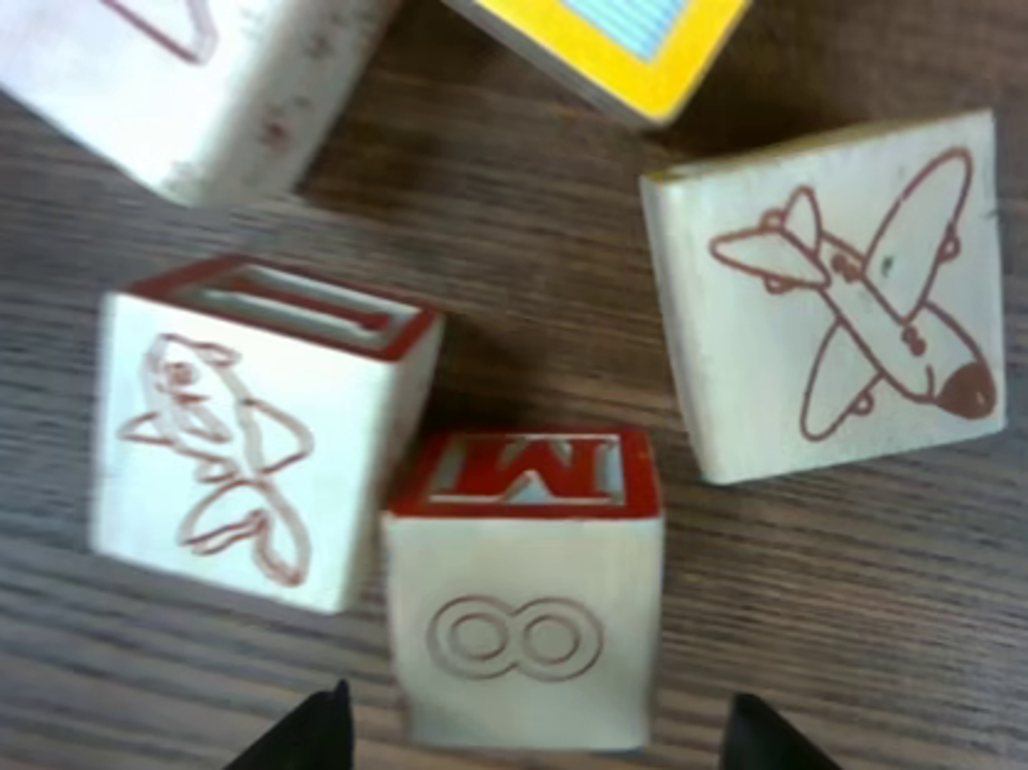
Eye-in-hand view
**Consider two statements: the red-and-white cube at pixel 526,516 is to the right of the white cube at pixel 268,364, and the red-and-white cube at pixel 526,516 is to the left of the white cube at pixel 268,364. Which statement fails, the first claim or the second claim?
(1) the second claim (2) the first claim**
(1) the second claim

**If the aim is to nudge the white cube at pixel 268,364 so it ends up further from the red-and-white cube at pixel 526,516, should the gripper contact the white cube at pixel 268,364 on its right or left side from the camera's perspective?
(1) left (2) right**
(2) right

